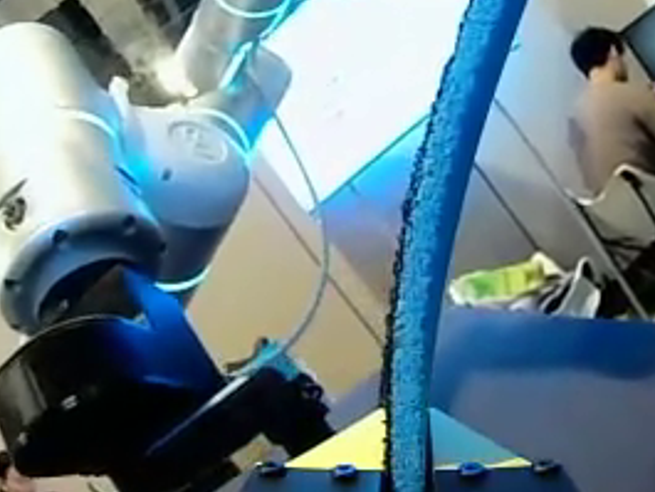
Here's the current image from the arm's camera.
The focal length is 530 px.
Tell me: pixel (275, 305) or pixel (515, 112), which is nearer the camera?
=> Closer: pixel (515, 112)
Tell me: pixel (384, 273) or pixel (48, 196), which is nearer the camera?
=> Closer: pixel (48, 196)
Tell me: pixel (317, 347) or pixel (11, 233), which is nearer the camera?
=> Closer: pixel (11, 233)
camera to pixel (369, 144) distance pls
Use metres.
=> The depth is 1.94 meters.
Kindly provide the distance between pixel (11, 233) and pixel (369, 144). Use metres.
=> Estimated: 1.80 meters.
